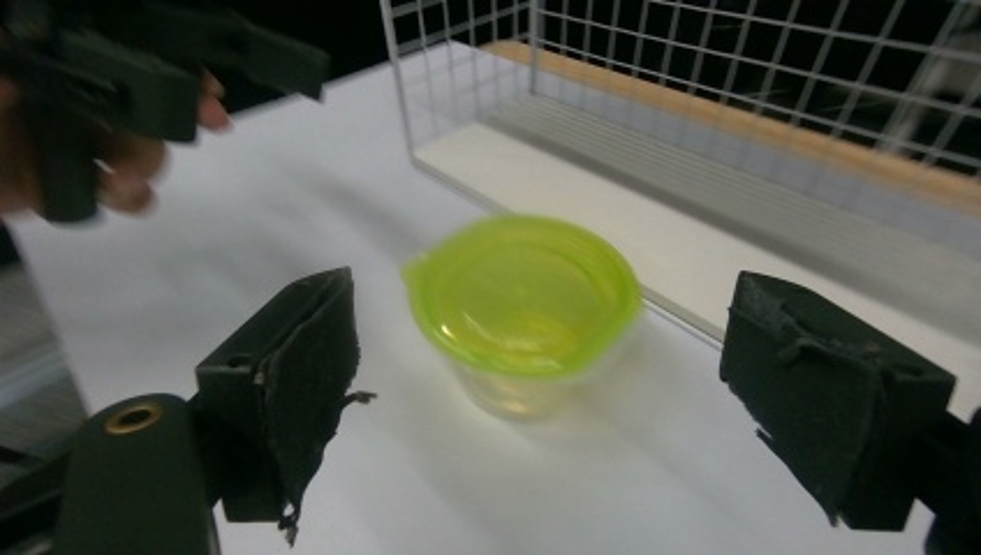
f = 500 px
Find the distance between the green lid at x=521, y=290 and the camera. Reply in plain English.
The green lid at x=521, y=290 sits 9.5 in from the camera.
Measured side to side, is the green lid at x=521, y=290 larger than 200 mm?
No
